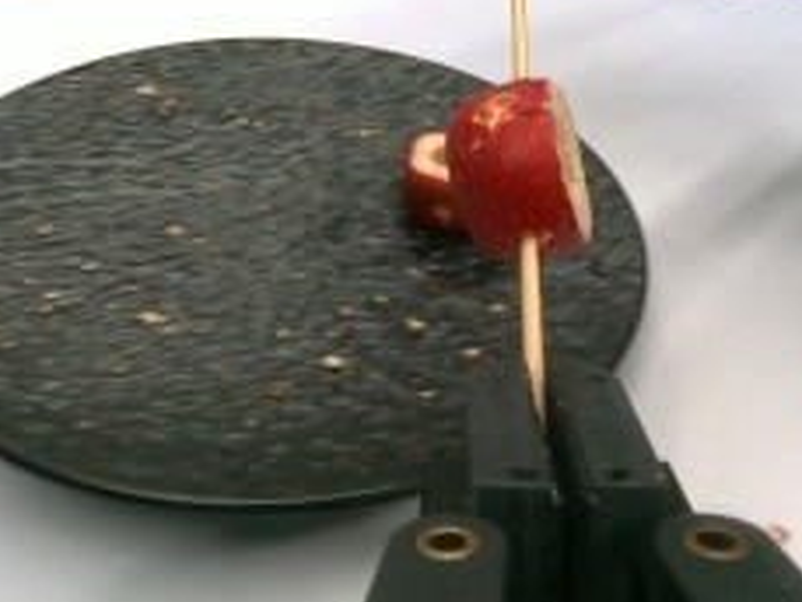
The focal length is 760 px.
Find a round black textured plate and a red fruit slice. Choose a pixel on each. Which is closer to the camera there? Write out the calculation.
Round black textured plate: pixel (173, 309), depth ≈ 20.3 cm
Red fruit slice: pixel (516, 180), depth ≈ 9.7 cm
Comparison: 9.7 < 20.3
Answer: red fruit slice
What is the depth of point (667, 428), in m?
0.21
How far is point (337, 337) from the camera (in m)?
0.20
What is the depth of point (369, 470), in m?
0.16
